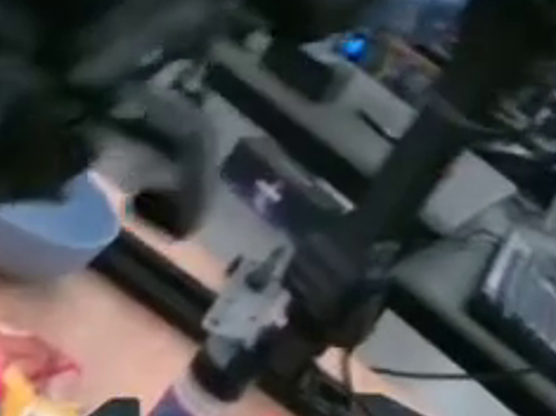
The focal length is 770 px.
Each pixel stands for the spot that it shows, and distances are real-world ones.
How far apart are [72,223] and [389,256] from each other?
0.280 m

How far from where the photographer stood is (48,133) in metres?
0.277

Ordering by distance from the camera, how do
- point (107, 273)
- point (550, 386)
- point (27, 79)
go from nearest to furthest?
point (27, 79), point (107, 273), point (550, 386)

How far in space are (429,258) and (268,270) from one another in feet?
1.067

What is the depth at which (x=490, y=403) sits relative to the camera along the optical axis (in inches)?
38.39

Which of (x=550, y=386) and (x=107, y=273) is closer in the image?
(x=107, y=273)

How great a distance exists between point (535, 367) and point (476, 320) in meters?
0.090

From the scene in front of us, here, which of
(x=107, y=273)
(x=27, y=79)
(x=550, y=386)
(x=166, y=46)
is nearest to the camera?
(x=27, y=79)

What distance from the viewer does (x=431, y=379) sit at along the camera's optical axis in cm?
86.9

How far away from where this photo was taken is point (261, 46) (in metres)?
1.151

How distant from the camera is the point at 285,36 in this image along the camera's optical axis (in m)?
0.396

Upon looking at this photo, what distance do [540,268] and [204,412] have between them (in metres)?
0.917

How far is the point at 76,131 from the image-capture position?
0.284 meters

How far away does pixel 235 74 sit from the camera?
3.584ft

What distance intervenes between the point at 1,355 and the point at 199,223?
0.242 metres

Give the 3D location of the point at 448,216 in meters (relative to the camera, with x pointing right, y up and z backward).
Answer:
(0.218, -0.014, -1.051)

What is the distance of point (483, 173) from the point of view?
136.0 centimetres

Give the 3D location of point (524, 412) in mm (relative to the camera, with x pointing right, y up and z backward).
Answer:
(300, -254, -973)

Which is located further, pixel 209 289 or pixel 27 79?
pixel 209 289

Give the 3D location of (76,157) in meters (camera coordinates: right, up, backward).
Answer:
(-0.078, 0.019, -0.290)

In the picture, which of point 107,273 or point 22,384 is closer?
point 22,384

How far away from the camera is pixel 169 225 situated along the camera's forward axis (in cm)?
29.1

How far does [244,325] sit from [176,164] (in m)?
0.489
